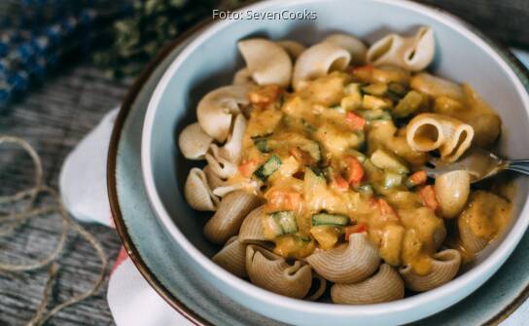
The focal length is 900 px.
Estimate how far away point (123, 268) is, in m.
0.41
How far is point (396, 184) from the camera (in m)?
0.40
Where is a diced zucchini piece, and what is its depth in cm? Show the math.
Location: (388, 162)
Endpoints: (371, 154), (408, 170)
Size in the image = √((408 - 371)² + (170 - 154)²) = 40 px
Real size ≈ 1.8 cm
Distance from the camera = focal length · real size / size in the image = 900 · 1.8 / 40 = 40.5 cm
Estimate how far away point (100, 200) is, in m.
0.44
